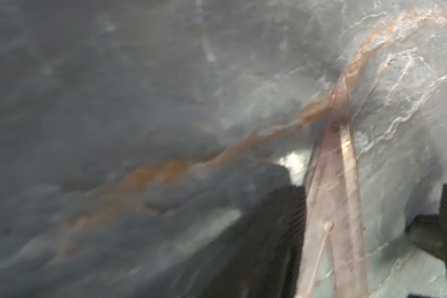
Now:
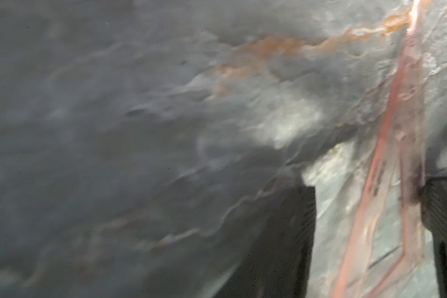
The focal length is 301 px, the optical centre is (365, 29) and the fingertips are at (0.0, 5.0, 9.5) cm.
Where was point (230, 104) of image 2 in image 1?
[86, 259]
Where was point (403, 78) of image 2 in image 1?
[327, 166]
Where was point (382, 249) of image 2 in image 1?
out of view
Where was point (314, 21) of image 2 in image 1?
[205, 134]
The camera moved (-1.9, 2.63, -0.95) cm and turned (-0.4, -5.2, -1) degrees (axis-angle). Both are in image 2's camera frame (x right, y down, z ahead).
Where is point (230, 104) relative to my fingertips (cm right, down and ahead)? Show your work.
In image 1: (86, 259)
Lens distortion: small
Corrected for the turn = (86, 259) rotated by (0.4, 5.2, 1) degrees = (131, 235)
Shift in y = 235 − 104 = 131 px
Pixels from centre = 235 − 29 = 206 px
Depth = (focal length × move down − pixels from centre × move ahead) ÷ shift = (301 × 2.63 − 206 × (-0.95)) ÷ 131 = (791.63 − (-195.7)) ÷ 131 = 987.33 ÷ 131 = 7.5 cm
Right of the camera = (x − centre x) × depth ÷ focal length = (230 − 365) × 7.5 ÷ 301 = -3.4 cm
Down from the camera = (y − centre y) × depth ÷ focal length = (104 − 29) × 7.5 ÷ 301 = 1.9 cm
Offset = (right, down, depth) − fingertips = (-3.4, 1.9, 7.5) − (0.0, 5.0, 9.5) = (-3.4, -3.1, -2.0) cm
Between the fingers? no
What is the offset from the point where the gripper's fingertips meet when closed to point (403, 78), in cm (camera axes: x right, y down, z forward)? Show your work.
In image 1: (327, 166)
Lens distortion: small
Corrected for the turn = (327, 166) rotated by (0.4, 5.2, 1) degrees = (352, 162)
Shift in y = 162 − 78 = 84 px
Pixels from centre = 162 − 29 = 133 px
Depth = (focal length × move down − pixels from centre × move ahead) ÷ shift = (301 × 2.63 − 133 × (-0.95)) ÷ 84 = (791.63 − (-126.35)) ÷ 84 = 917.98 ÷ 84 = 10.9 cm
Right of the camera ≈ 1.4 cm
Down from the camera ≈ 1.6 cm
Offset = (right, down, depth) − fingertips = (1.4, 1.6, 10.9) − (0.0, 5.0, 9.5) = (1.4, -3.4, 1.4) cm
Between the fingers? no
